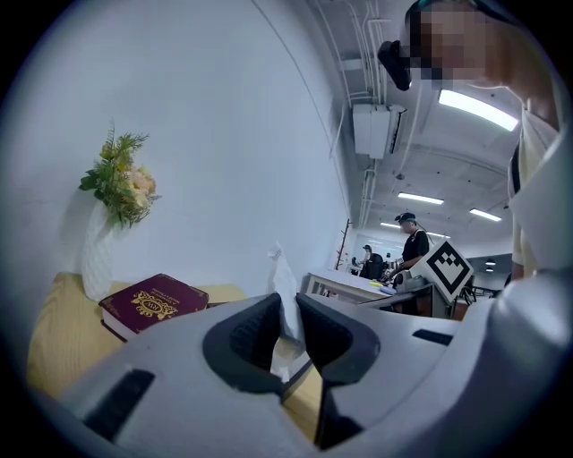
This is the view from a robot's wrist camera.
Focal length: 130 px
So how far away from us is pixel (327, 253) in this picture, in centimetres? Digits only.

183.7

So how far away from us is pixel (309, 231) in this picture, in centimetres? Digits only.

115.1

Work out whether pixel (358, 209) or pixel (189, 214) is the more distant one.

pixel (358, 209)

depth from camera for pixel (206, 122)
(in centimetres) Digits only.

32.6

Along the viewing direction, how far away is pixel (206, 209), in centimetres? Digits only.

40.2

I want to know how far pixel (305, 206) is from the camera. (in centimetres) Digits only.

101.2

